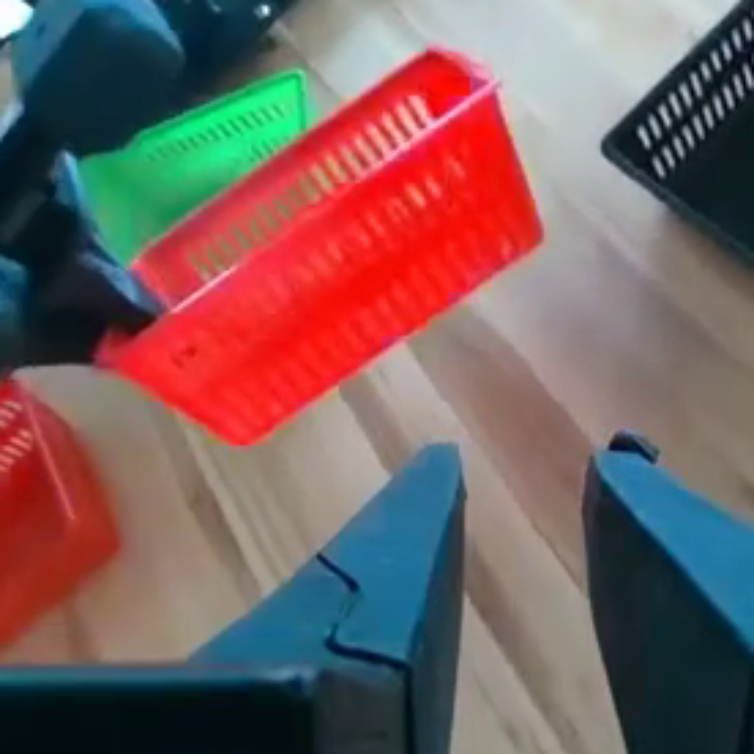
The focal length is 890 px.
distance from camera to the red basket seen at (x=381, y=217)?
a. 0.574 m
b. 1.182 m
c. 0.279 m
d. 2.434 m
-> c
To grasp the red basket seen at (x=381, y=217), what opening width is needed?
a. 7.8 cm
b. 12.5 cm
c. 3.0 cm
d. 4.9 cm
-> a
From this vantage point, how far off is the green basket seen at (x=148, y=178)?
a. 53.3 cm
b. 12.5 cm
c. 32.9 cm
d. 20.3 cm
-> a
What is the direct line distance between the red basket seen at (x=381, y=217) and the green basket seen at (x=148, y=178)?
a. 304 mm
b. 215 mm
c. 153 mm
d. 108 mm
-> a
